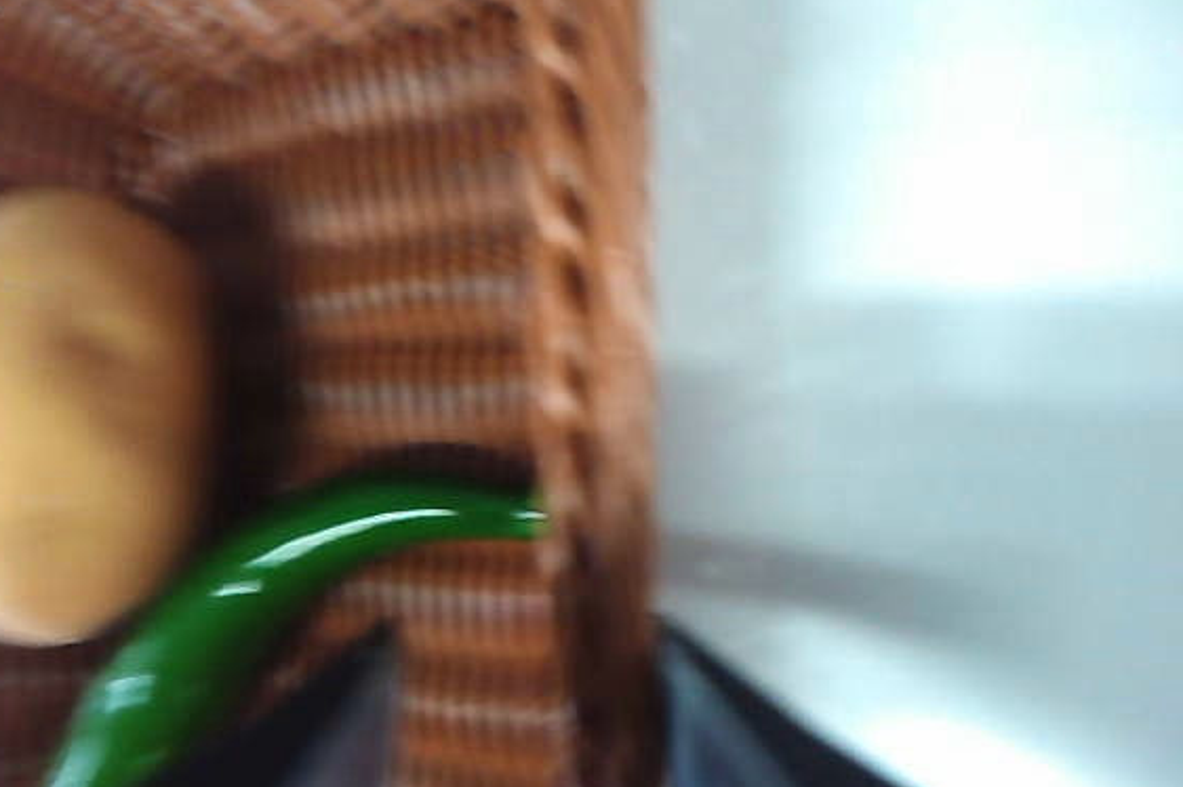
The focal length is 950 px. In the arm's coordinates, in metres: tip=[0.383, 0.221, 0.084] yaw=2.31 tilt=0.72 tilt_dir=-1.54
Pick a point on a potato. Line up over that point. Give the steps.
Potato: at (38, 409)
Going straight down, the gripper lands at: (691, 612)
Offset right in the picture ≈ -0.092 m
Offset up in the picture ≈ 0.036 m
Picture right, in the arm's axes = (cos(yaw), sin(yaw)) = (cos(2.31), sin(2.31)) = (-0.674, 0.739)
Picture up, in the arm's axes = (-sin(yaw), cos(yaw)) = (-0.739, -0.674)
Move = offset right * picture right + offset up * picture up = -0.092 * (-0.674, 0.739) + 0.036 * (-0.739, -0.674) = (0.035, -0.092) m
New position = tip + move = (0.383, 0.221) + (0.035, -0.092) = (0.418, 0.129) m
Length of the move = sqrt(0.035^2 + (-0.092)^2) = 0.098 m
Lined up before the move (within 0.02 m)? 0.098 >= 0.02, so no
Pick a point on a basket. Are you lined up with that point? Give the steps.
Basket: at (468, 274)
Going straight down, the gripper lands at: (691, 612)
Offset right in the picture ≈ -0.039 m
Offset up in the picture ≈ 0.067 m
Picture right, in the arm's axes = (cos(yaw), sin(yaw)) = (cos(2.31), sin(2.31)) = (-0.674, 0.739)
Picture up, in the arm's axes = (-sin(yaw), cos(yaw)) = (-0.739, -0.674)
Move = offset right * picture right + offset up * picture up = -0.039 * (-0.674, 0.739) + 0.067 * (-0.739, -0.674) = (-0.023, -0.074) m
New position = tip + move = (0.383, 0.221) + (-0.023, -0.074) = (0.360, 0.147) m
Length of the move = sqrt((-0.023)^2 + (-0.074)^2) = 0.077 m
Lined up (within 0.02 m)? 0.077 >= 0.02, so no
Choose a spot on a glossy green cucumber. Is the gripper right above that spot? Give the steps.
Glossy green cucumber: at (257, 611)
Going straight down, the gripper lands at: (691, 612)
Offset right in the picture ≈ -0.076 m
Offset up in the picture ≈ -0.002 m
Picture right, in the arm's axes = (cos(yaw), sin(yaw)) = (cos(2.31), sin(2.31)) = (-0.674, 0.739)
Picture up, in the arm's axes = (-sin(yaw), cos(yaw)) = (-0.739, -0.674)
Move = offset right * picture right + offset up * picture up = -0.076 * (-0.674, 0.739) + (-0.002) * (-0.739, -0.674) = (0.053, -0.055) m
New position = tip + move = (0.383, 0.221) + (0.053, -0.055) = (0.436, 0.166) m
Length of the move = sqrt(0.053^2 + (-0.055)^2) = 0.076 m
Lined up (within 0.02 m)? 0.076 >= 0.02, so no
